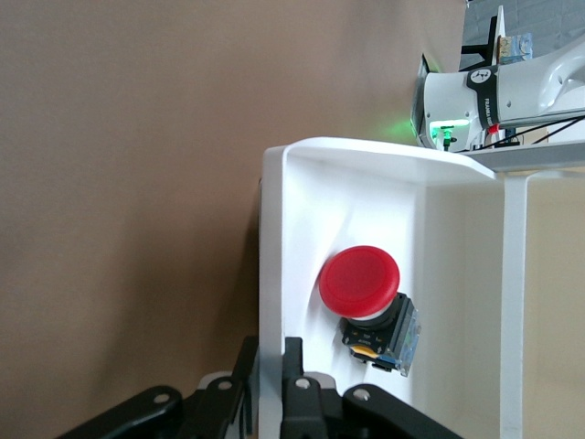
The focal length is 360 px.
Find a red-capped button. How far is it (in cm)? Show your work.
Location: (360, 278)
Edge pixels: (318, 282), (398, 282)
Size in pixels = 398 - 318 = 80 px
Real size ~ 4.5 cm
Depth = focal length * real size / size in pixels = 360 * 4.5 / 80 = 20.2 cm
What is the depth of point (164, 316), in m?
0.268
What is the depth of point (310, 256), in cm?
20.3
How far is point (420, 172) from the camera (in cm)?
22.7
